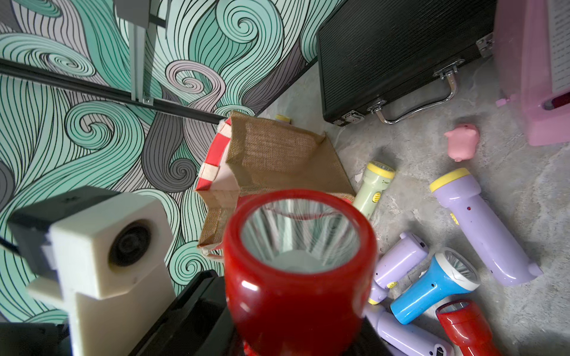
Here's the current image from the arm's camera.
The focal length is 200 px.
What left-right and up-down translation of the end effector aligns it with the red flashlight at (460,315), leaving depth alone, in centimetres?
19.7 right; 15.3 down
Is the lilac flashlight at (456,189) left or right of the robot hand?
right
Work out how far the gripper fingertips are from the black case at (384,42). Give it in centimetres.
35.6
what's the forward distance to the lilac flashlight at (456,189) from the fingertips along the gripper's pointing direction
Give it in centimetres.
15.0
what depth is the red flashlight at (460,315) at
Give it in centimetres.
23.3
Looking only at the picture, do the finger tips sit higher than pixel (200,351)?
yes
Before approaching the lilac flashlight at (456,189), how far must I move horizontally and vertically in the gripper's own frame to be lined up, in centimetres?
19.9 right; 3.5 down
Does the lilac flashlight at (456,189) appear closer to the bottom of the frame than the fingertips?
no
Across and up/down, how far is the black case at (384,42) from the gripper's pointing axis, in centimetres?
14.3 right; 12.2 up
